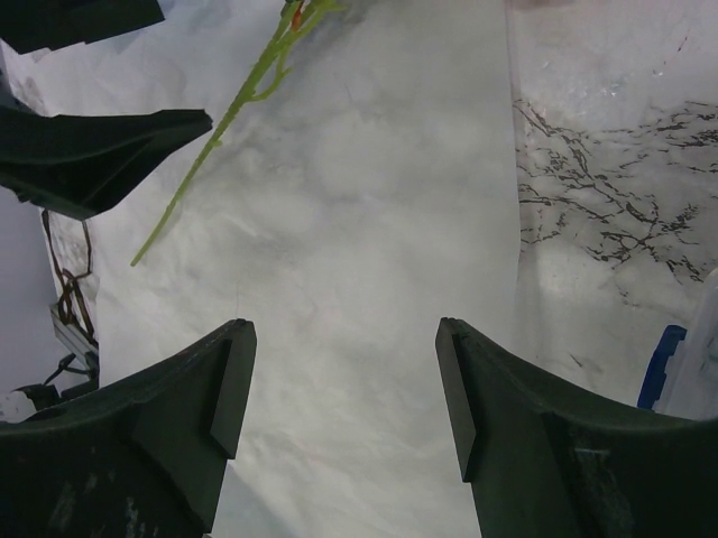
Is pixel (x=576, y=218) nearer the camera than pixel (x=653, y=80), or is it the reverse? pixel (x=653, y=80)
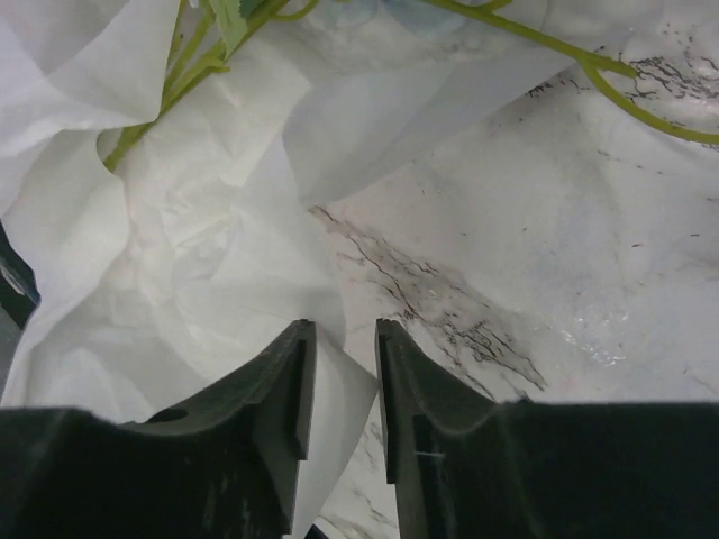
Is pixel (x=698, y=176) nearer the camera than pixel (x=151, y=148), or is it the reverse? pixel (x=698, y=176)
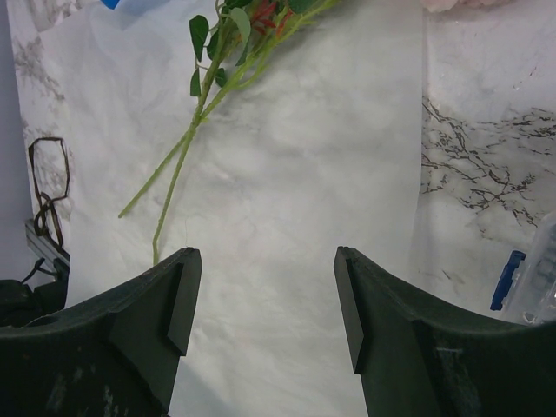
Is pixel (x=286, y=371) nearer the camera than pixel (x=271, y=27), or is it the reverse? pixel (x=271, y=27)
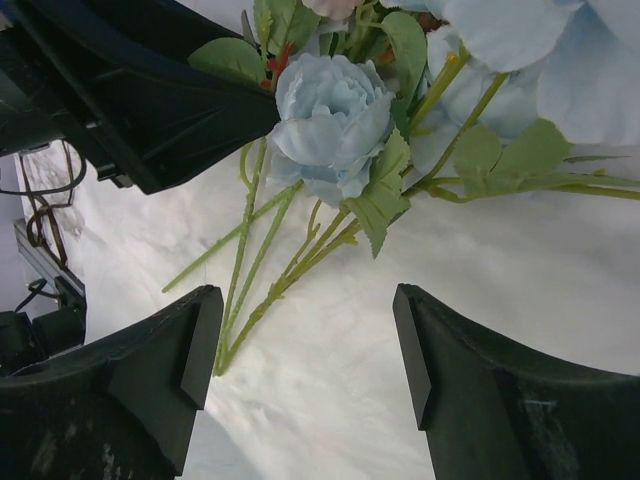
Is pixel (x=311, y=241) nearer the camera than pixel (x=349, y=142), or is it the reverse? pixel (x=349, y=142)
